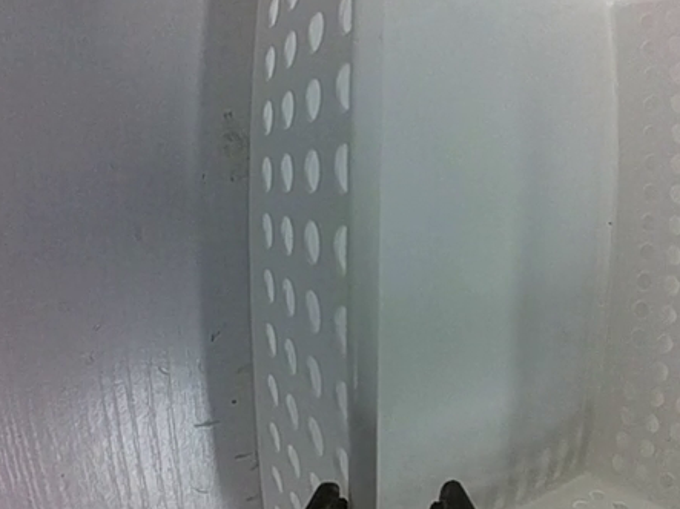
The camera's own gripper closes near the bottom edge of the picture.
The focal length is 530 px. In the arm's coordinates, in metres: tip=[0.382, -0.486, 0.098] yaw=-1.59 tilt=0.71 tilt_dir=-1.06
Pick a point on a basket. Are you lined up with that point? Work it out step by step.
Basket: at (510, 131)
Going straight down, the gripper lands at: (288, 423)
Gap right in the picture ≈ 0.115 m
Gap up in the picture ≈ 0.084 m
Picture right, in the arm's axes = (cos(yaw), sin(yaw)) = (cos(-1.59), sin(-1.59)) = (-0.019, -1.000)
Picture up, in the arm's axes = (-sin(yaw), cos(yaw)) = (1.000, -0.019)
Move = gap right × picture right + gap up × picture up = 0.115 × (-0.019, -1.000) + 0.084 × (1.000, -0.019) = (0.082, -0.117) m
New position = tip + move = (0.382, -0.486) + (0.082, -0.117) = (0.464, -0.603) m
Length of the move = √(0.082² + (-0.117)²) = 0.143 m
Lined up (within 0.02 m)? 0.143 ≥ 0.02, so no
